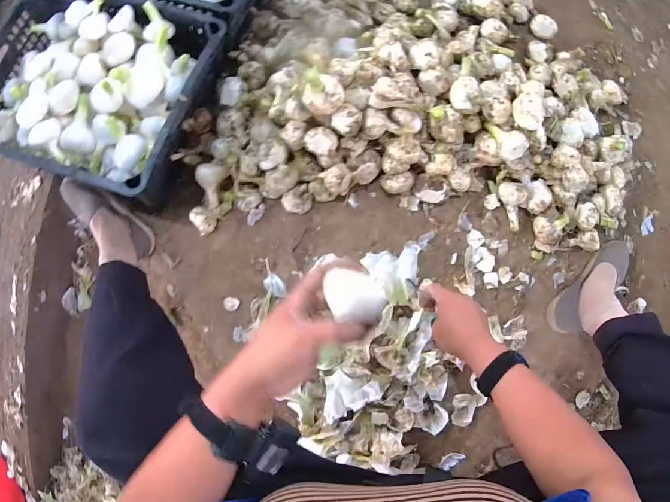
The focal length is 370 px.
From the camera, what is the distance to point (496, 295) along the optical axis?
591 mm

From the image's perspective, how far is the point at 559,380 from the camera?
562 millimetres

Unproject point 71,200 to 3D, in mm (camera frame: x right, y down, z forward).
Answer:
(-515, -116, 584)

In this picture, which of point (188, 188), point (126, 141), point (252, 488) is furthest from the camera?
point (188, 188)

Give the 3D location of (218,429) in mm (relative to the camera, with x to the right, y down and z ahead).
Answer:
(-97, 144, 265)

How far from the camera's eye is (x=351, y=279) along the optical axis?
0.308 meters

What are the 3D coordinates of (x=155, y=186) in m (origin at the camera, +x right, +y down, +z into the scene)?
(-0.342, -0.130, 0.638)

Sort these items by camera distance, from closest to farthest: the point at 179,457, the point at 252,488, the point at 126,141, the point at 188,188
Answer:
1. the point at 179,457
2. the point at 252,488
3. the point at 126,141
4. the point at 188,188

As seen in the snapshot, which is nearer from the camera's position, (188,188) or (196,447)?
(196,447)

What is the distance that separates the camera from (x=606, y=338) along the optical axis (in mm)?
414

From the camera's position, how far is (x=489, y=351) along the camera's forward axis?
1.202 feet

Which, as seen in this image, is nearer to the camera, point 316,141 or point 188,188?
point 316,141

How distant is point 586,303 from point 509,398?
0.303 meters

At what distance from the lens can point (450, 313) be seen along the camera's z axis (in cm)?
41.0

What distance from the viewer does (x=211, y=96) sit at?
571 mm

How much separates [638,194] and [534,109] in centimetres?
38.5

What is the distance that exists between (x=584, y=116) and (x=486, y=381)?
0.498 m

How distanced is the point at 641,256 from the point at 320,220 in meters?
0.661

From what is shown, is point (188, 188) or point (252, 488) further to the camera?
point (188, 188)

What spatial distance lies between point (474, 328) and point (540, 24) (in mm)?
657

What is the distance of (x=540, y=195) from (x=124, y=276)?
706 millimetres

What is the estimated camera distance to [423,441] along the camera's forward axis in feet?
1.912

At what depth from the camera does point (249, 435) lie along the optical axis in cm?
28.6
